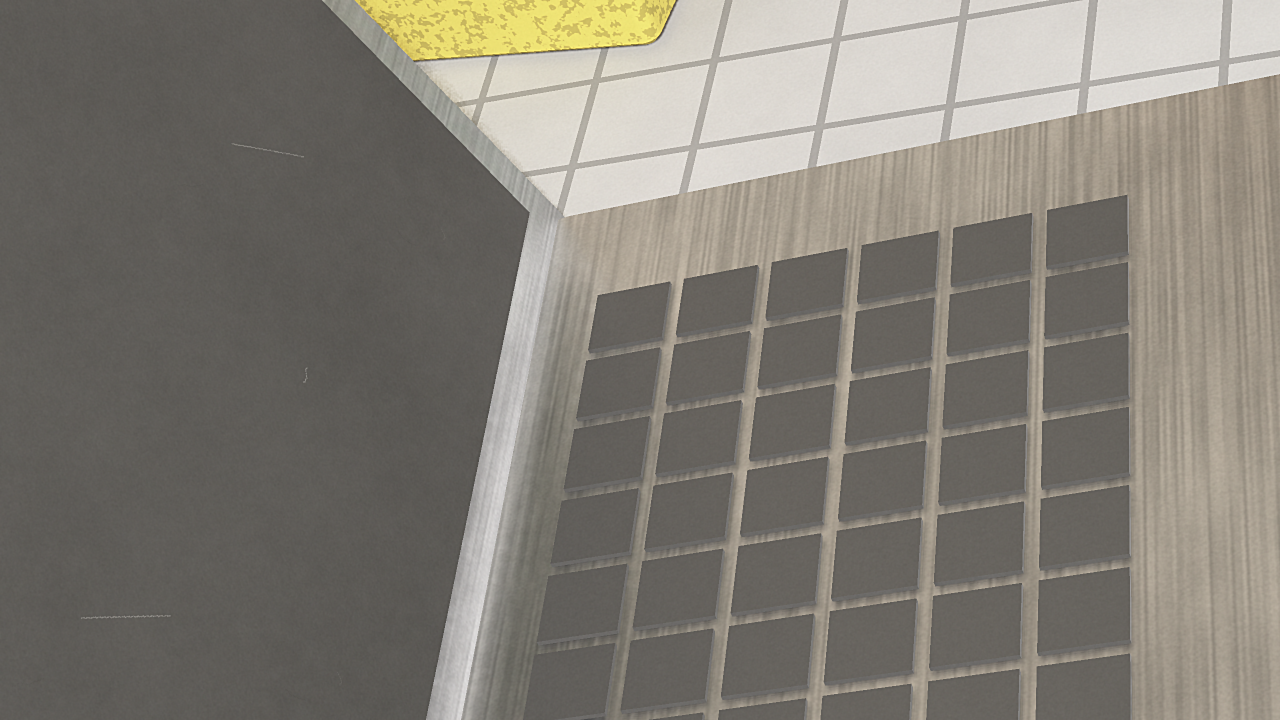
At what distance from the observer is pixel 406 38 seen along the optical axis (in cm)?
70.1

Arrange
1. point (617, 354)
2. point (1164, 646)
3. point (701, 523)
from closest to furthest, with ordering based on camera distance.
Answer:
1. point (1164, 646)
2. point (701, 523)
3. point (617, 354)

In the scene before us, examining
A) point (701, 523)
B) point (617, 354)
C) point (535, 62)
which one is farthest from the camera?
point (535, 62)

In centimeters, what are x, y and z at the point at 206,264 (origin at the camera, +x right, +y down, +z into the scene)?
(-7.7, -1.7, 51.9)

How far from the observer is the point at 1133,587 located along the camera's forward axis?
19.57 inches

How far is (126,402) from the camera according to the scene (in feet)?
1.599

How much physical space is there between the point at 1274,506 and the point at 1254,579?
0.053 ft

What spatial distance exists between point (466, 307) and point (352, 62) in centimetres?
5.4

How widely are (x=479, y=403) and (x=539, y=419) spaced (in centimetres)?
1.5

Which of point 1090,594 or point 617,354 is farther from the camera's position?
point 617,354

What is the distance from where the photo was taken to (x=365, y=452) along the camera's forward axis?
537 millimetres

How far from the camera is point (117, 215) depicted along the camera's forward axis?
50.4 centimetres

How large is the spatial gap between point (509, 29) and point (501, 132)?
0.028m

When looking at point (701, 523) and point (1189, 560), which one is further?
point (701, 523)

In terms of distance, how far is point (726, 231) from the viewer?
60.2cm

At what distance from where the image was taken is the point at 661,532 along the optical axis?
54.6 cm

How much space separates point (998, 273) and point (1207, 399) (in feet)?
0.189

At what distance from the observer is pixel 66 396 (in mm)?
476

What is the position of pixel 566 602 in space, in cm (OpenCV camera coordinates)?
(-1.4, 4.5, 54.2)

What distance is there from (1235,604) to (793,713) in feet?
0.254

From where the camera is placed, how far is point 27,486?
46.1cm

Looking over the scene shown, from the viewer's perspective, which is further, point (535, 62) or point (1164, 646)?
point (535, 62)

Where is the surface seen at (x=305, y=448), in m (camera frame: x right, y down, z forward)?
(-0.060, 0.016, 0.523)
